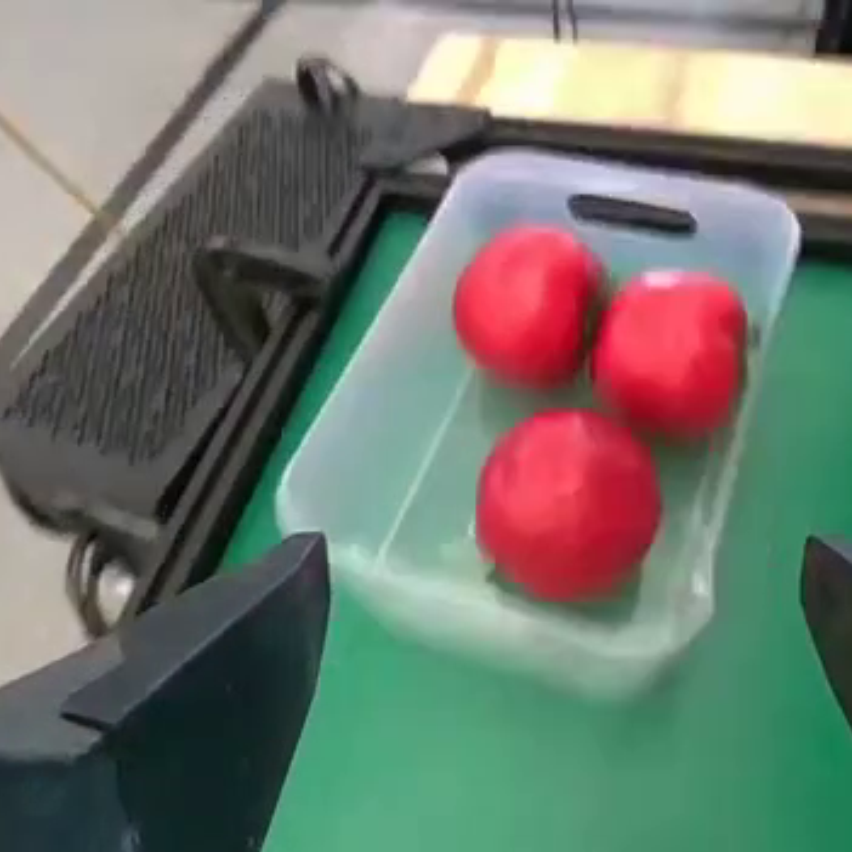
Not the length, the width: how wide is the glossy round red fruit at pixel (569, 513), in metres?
Around 0.065 metres across.
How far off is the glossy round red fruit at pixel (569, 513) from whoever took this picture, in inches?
10.1 inches or so.
